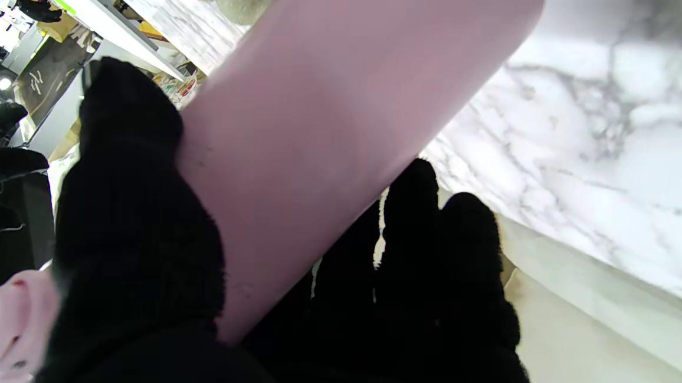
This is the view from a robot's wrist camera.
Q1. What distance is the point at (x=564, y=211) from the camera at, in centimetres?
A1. 27.7 cm

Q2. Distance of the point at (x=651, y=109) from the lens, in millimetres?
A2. 149 mm

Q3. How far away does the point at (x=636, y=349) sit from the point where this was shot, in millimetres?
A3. 389 mm

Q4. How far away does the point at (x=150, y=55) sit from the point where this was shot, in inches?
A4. 48.7 in

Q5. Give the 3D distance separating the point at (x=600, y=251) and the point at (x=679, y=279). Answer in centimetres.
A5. 5.4 cm

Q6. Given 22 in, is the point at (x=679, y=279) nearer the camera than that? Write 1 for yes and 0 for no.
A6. 1

